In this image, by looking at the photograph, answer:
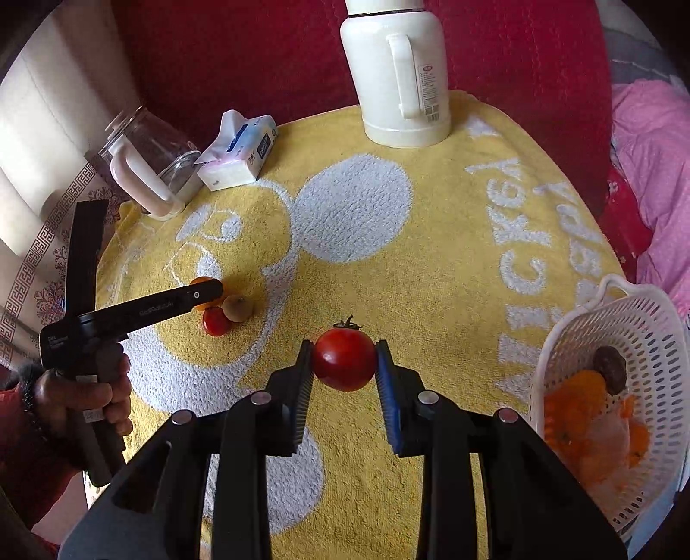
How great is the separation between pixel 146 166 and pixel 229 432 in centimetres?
40.3

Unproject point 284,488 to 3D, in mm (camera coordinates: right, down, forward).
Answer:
(-45, 164, 160)

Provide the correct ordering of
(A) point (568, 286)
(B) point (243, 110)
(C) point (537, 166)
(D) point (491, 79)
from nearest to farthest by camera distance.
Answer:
1. (A) point (568, 286)
2. (C) point (537, 166)
3. (D) point (491, 79)
4. (B) point (243, 110)

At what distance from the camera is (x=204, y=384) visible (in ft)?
0.73

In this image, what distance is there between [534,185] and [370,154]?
20.8 centimetres

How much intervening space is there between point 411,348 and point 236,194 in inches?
12.39

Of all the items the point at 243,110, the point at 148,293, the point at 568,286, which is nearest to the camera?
the point at 568,286

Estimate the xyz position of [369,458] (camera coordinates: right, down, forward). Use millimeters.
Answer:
(20, 127, 161)

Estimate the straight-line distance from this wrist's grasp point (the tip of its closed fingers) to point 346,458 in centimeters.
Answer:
10.0

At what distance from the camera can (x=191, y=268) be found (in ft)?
0.98

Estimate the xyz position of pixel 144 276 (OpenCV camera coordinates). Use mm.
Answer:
(-302, -9, 324)

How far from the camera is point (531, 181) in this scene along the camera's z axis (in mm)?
232

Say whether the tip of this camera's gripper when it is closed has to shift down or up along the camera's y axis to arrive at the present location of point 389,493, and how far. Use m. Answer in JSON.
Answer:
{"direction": "down", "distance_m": 0.115}

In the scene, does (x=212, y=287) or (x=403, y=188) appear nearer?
(x=212, y=287)

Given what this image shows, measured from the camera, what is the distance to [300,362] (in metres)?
0.10

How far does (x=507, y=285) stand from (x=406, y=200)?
0.13 metres

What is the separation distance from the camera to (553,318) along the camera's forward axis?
16.7cm

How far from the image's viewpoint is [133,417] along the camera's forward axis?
21.9 centimetres

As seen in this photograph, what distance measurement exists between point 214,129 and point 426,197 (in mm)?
894

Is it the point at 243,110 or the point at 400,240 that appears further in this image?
the point at 243,110

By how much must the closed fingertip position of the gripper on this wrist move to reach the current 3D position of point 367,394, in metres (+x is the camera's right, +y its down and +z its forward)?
(0.018, 0.047, 0.056)

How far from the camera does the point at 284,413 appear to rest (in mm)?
74

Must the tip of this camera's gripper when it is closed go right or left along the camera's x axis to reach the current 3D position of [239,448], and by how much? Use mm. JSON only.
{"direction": "left", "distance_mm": 28}

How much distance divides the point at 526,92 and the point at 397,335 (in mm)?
884

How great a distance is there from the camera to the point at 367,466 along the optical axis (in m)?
0.16

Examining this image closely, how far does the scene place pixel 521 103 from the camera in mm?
542
